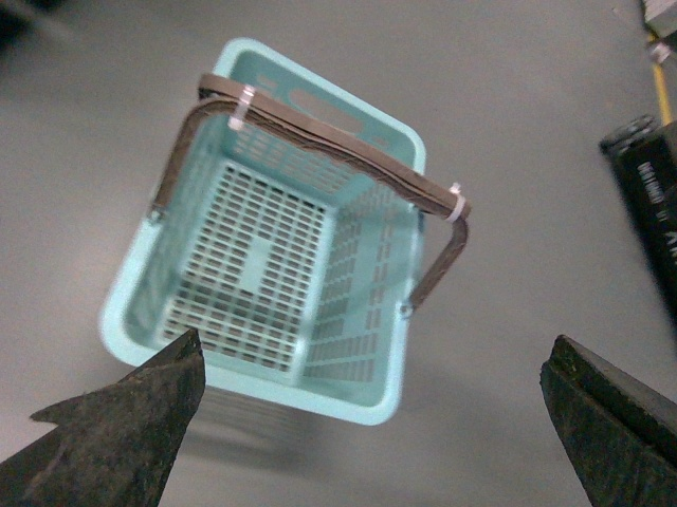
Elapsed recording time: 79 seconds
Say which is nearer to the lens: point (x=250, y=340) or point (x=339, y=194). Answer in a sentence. When point (x=250, y=340) and point (x=339, y=194) are compared by distance to the camera, the closer is point (x=250, y=340).
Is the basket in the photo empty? Yes, the basket is empty.
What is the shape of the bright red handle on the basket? The handle is brown, not red.
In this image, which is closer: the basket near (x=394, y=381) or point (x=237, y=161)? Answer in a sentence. The nearer to the camera, of the basket near (x=394, y=381) and point (x=237, y=161), is the basket near (x=394, y=381).
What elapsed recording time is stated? 79 seconds.
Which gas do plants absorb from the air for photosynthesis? Carbon dioxide.
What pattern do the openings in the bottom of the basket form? A grid of small openings.
